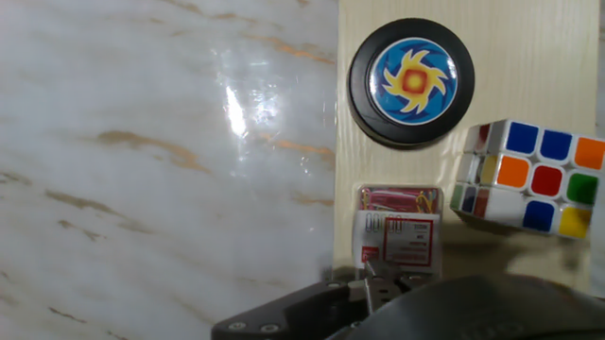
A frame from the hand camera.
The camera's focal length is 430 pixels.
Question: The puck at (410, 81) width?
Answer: 2.9 inches

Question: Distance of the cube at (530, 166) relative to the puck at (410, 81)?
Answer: 3.1 inches

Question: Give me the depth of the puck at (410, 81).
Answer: 9.7 inches

